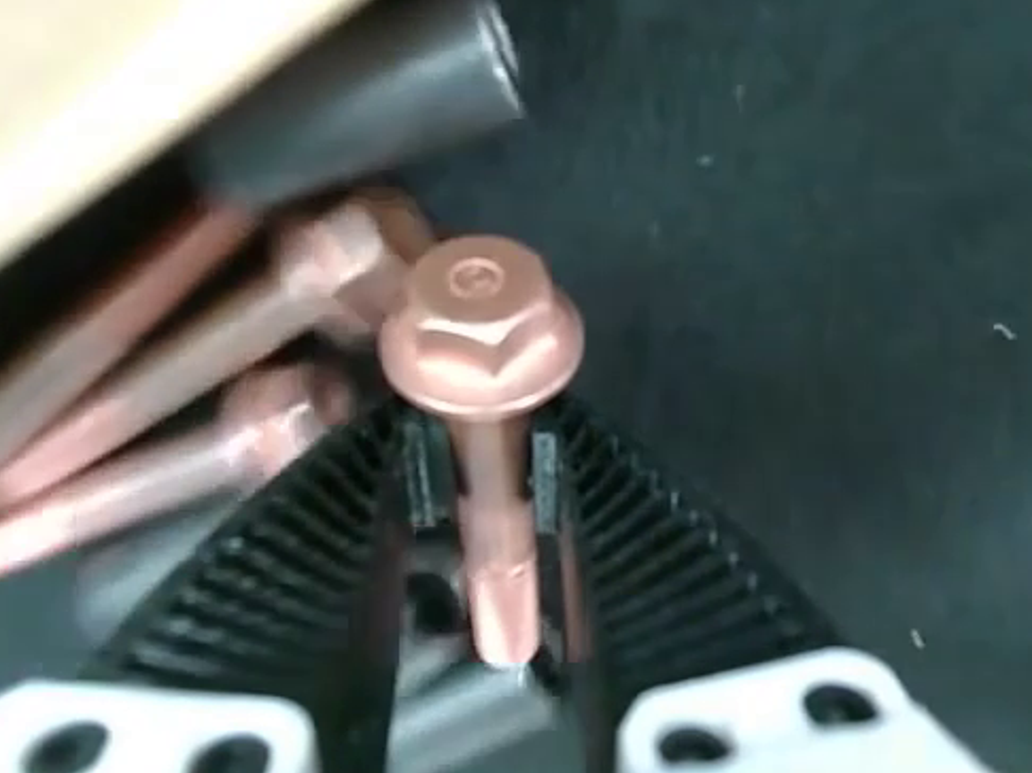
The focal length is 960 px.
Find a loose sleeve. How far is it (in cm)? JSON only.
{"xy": [364, 96], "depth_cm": 11.6}
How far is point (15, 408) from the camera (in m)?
0.143
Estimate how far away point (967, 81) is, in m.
0.130
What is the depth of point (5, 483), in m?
0.151
